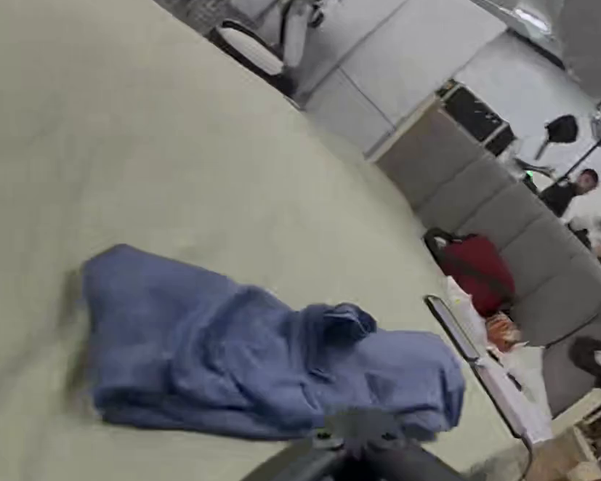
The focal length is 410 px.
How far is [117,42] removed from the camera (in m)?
0.55

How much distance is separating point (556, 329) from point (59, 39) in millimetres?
1208

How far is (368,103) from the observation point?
3.24 meters

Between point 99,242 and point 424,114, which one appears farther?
point 424,114

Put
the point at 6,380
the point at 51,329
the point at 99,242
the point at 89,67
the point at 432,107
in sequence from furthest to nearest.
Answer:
the point at 432,107 → the point at 89,67 → the point at 99,242 → the point at 51,329 → the point at 6,380

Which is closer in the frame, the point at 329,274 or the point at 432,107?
the point at 329,274

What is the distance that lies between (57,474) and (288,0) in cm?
287.5

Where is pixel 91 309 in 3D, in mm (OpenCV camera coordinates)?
(-125, 41, 227)

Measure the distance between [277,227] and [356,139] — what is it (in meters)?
2.87

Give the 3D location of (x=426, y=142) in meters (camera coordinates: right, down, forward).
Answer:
(0.459, -0.364, 1.437)

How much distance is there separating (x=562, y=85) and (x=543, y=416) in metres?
7.71

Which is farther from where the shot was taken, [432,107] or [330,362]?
[432,107]

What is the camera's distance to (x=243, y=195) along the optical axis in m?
0.52

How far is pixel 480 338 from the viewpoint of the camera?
0.86 metres

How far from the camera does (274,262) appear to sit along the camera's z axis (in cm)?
45.8

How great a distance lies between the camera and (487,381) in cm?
68.1

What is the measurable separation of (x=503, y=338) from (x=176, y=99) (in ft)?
2.95

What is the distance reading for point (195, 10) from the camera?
3.12m

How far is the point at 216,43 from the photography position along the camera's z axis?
2461mm

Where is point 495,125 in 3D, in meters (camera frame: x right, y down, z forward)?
(2.145, -1.294, 4.128)

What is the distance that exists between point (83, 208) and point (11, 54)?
0.21 m

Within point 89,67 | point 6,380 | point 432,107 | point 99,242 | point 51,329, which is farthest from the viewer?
point 432,107

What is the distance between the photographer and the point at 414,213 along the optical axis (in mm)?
1373
